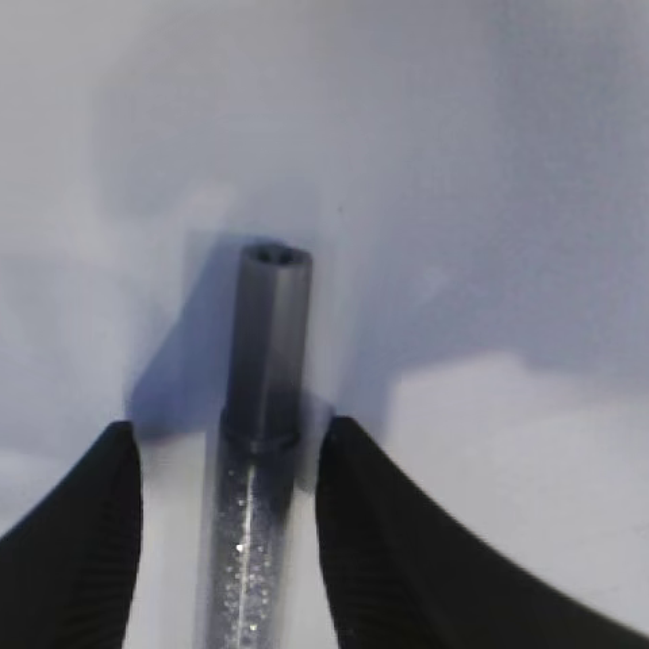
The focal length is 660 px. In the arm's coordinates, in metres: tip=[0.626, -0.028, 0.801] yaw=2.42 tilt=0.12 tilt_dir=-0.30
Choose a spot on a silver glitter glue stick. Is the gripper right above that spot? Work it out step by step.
Silver glitter glue stick: pixel (256, 541)
Going straight down, the gripper lands at: (224, 437)
Gap right in the picture ≈ 0.008 m
Gap up in the picture ≈ -0.015 m
Picture right, in the arm's axes = (cos(yaw), sin(yaw)) = (cos(2.42), sin(2.42)) = (-0.751, 0.661)
Picture up, in the arm's axes = (-sin(yaw), cos(yaw)) = (-0.661, -0.751)
Move = gap right × picture right + gap up × picture up = 0.008 × (-0.751, 0.661) + (-0.015) × (-0.661, -0.751) = (0.004, 0.017) m
Target = tip + move = (0.626, -0.028) + (0.004, 0.017) = (0.630, -0.011) m
Distance to move = √(0.004² + 0.017²) = 0.017 m
Lined up (within 0.02 m)? 0.017 < 0.02, so yes
